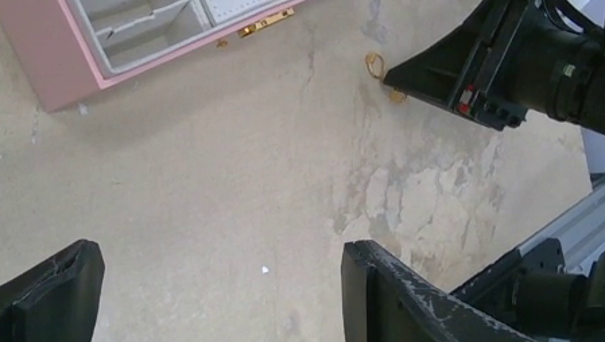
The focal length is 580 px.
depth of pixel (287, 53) Approx. 429mm.
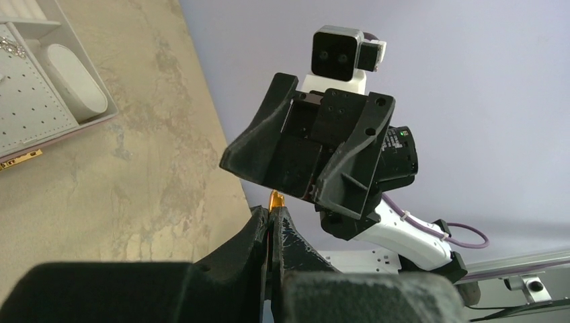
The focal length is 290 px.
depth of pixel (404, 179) Approx. 327mm.
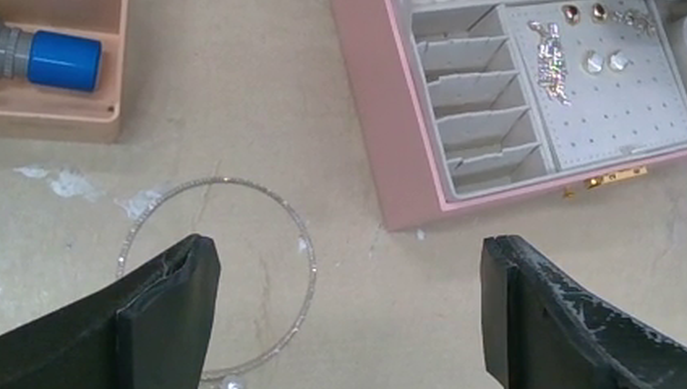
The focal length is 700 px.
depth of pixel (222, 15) Approx. 401mm.
